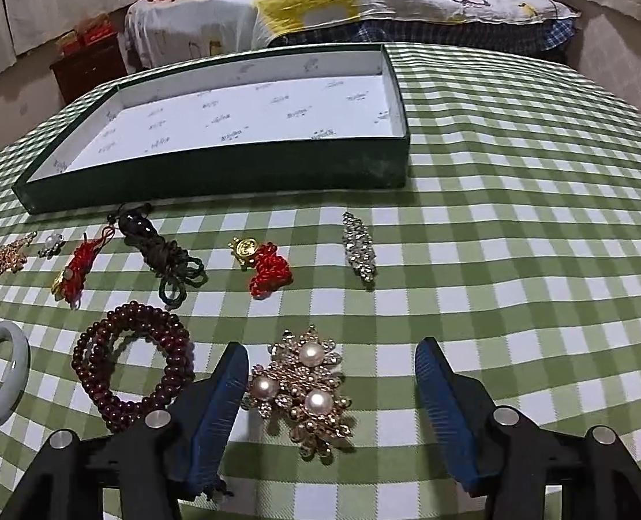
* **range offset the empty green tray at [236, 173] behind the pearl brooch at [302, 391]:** 87 mm
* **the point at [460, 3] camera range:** 726 mm
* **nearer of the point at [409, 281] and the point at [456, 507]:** The point at [456, 507]
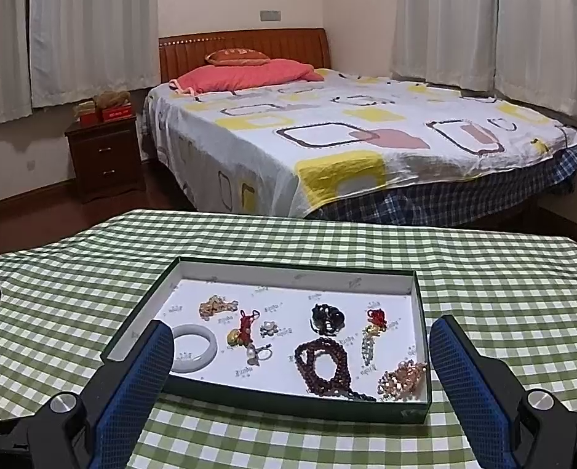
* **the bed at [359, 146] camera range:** 864 mm
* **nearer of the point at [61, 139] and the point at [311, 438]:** The point at [311, 438]
